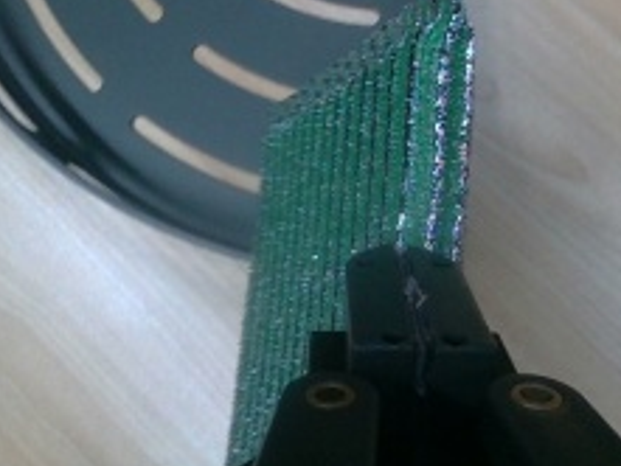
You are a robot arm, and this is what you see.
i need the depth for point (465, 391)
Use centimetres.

About 7.7 centimetres

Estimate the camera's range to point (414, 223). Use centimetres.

About 12.3 centimetres

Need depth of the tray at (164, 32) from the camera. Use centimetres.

About 27.5 centimetres

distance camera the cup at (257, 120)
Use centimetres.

I can't tell, because I don't see any cup.

